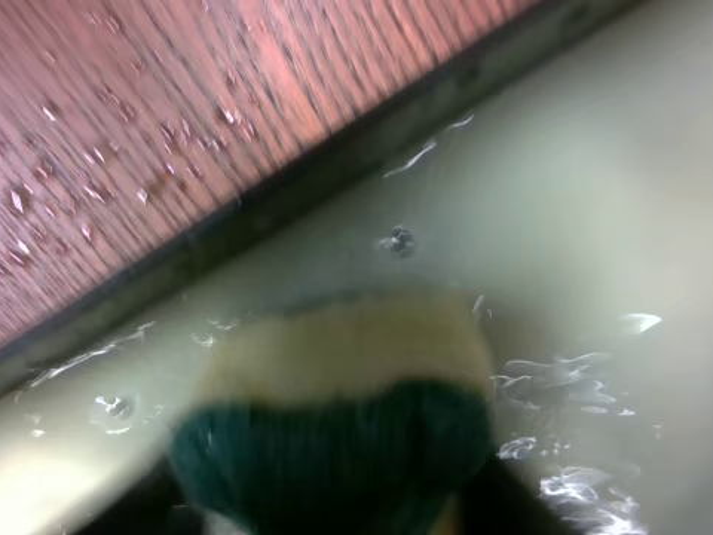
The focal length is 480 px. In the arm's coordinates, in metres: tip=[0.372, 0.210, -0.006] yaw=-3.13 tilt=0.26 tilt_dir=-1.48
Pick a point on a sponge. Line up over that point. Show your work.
Sponge: at (333, 440)
Going straight down, the gripper lands at: (327, 439)
Offset right in the image ≈ 0.001 m
Offset up in the image ≈ 0.010 m
Image right, in the arm's axes = (cos(yaw), sin(yaw)) = (cos(-3.13), sin(-3.13)) = (-1.000, -0.012)
Image up, in the arm's axes = (-sin(yaw), cos(yaw)) = (0.012, -1.000)
Move = offset right · image right + offset up · image up = 0.001 · (-1.000, -0.012) + 0.010 · (0.012, -1.000) = (-0.001, -0.010) m
Target = tip + move = (0.372, 0.210) + (-0.001, -0.010) = (0.371, 0.200) m
Distance to move = √((-0.001)² + (-0.010)²) = 0.010 m
Already lined up (within 0.02 m)? 0.010 < 0.02, so yes
